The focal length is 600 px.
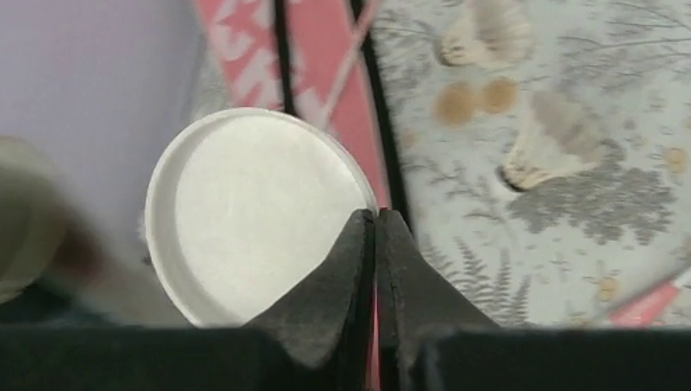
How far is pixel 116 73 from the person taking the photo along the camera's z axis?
782mm

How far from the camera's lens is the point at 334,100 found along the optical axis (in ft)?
1.86

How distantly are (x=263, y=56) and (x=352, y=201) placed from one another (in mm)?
527

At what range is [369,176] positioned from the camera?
1.757 feet

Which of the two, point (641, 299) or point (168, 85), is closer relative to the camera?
point (641, 299)

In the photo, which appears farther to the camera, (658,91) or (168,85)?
(168,85)

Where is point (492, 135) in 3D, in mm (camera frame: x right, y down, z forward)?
(117, -48, 471)

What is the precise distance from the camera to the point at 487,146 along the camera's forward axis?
0.47 meters

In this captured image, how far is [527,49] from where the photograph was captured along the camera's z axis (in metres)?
0.45

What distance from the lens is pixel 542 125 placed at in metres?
0.39

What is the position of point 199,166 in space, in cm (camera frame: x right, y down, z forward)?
(-3.8, -0.8, 15.9)

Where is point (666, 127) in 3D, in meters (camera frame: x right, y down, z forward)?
(0.213, -0.045, 0.383)

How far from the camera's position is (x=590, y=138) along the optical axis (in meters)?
0.41

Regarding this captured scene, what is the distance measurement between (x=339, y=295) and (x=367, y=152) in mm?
450

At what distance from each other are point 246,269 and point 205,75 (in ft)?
2.07

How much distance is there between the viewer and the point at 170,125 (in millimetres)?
829

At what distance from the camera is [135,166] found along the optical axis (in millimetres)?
835

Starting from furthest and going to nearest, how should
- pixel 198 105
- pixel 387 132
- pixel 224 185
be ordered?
pixel 198 105 → pixel 387 132 → pixel 224 185

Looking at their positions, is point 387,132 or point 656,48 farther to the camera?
point 387,132

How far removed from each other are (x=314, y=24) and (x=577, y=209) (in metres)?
0.33

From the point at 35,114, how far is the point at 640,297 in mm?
676

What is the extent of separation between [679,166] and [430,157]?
0.20 m

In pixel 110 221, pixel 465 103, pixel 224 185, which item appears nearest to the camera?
pixel 224 185
